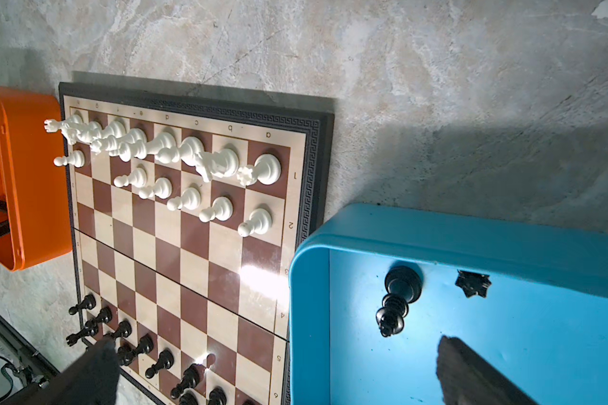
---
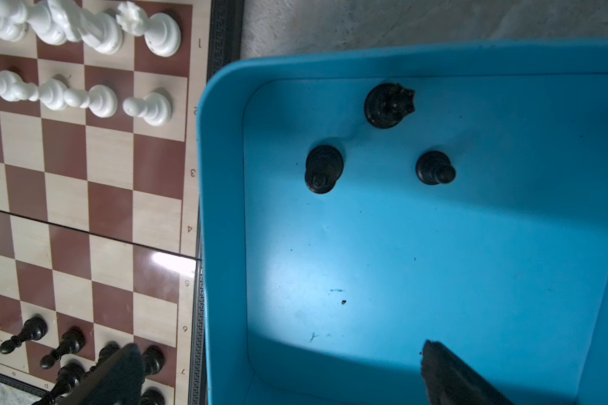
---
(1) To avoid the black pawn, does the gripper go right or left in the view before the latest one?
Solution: right
